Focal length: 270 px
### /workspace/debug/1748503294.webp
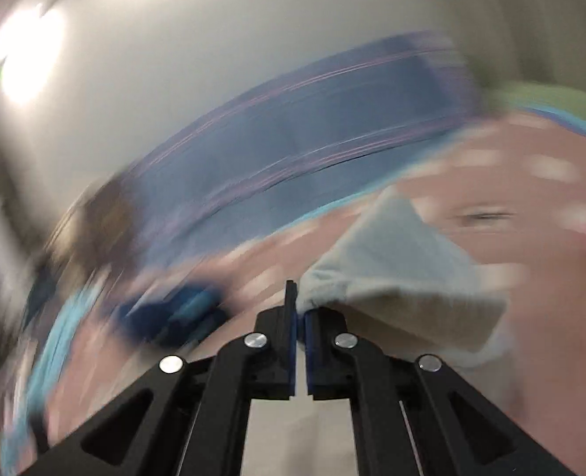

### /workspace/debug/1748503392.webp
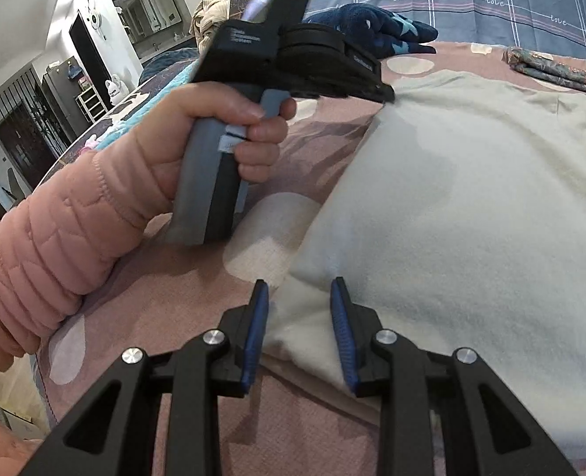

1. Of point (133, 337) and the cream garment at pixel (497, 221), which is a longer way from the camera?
point (133, 337)
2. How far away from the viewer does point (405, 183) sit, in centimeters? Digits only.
13.1
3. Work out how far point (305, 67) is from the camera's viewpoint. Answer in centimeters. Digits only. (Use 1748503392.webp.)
12.2
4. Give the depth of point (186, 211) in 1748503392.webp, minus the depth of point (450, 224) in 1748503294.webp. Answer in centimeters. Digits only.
-27.4
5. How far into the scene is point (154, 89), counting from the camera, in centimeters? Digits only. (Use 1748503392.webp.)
73.7
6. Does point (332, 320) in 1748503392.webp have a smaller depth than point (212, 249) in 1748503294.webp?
yes
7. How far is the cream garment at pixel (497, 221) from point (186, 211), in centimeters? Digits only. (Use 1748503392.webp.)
15.8
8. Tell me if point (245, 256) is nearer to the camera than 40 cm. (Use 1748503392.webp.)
yes
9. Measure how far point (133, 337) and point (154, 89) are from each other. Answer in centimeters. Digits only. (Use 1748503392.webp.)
90.5
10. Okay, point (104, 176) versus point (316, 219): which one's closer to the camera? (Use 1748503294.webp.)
point (316, 219)
